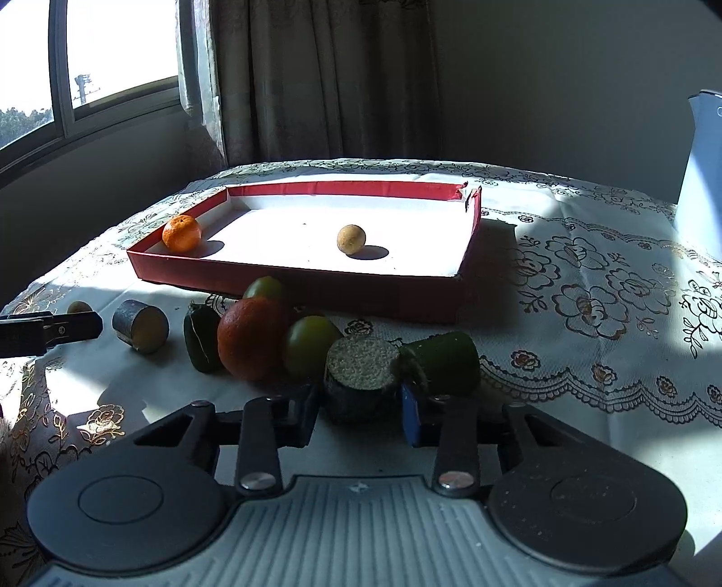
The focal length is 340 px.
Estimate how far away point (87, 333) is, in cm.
17.2
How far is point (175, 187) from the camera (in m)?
0.819
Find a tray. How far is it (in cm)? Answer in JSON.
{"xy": [276, 229], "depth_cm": 35.4}
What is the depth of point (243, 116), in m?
0.712
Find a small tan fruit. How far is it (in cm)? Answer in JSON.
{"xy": [352, 237], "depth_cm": 28.0}
